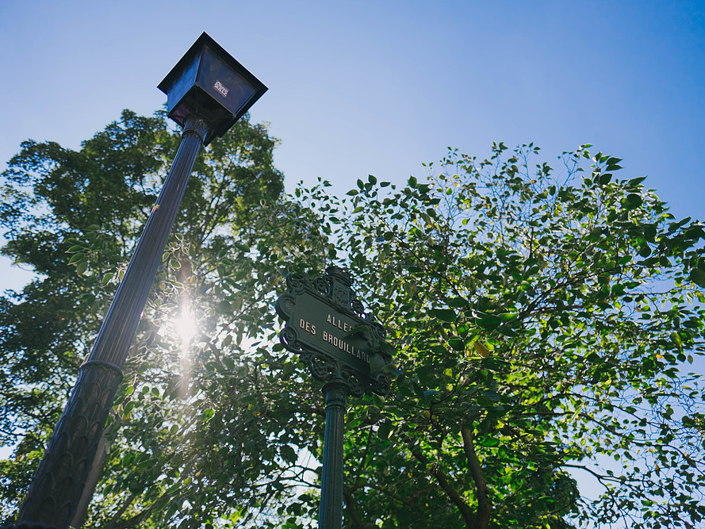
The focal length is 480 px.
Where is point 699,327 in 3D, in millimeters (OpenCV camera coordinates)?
(4751, 858, 6450)

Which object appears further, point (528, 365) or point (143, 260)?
point (528, 365)

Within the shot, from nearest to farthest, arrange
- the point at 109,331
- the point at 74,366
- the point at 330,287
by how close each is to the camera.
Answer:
the point at 109,331
the point at 330,287
the point at 74,366

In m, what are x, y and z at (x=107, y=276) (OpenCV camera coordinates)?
(-2.39, 0.12, 4.82)

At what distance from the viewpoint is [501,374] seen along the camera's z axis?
6.38m

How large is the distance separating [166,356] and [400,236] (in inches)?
146

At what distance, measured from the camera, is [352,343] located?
10.7 feet

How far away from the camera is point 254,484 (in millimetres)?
6623

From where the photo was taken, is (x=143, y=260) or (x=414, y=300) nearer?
(x=143, y=260)

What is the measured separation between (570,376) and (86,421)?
6.49 m

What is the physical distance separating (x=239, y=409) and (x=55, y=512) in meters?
5.00

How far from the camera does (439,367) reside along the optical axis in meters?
4.11

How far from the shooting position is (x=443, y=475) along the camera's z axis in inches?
257

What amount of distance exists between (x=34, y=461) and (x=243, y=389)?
10518 millimetres

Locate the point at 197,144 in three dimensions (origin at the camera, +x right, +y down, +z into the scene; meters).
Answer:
(-1.14, -0.88, 3.61)

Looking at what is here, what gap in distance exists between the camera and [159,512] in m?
6.30

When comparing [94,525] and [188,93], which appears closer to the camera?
[188,93]

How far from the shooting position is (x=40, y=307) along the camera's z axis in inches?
512

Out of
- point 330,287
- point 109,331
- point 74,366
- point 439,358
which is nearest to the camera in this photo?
point 109,331

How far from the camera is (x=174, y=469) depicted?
20.7ft

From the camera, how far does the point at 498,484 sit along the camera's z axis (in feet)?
26.4

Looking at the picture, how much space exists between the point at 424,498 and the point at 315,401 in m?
2.29

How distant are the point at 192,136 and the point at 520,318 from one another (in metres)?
5.12
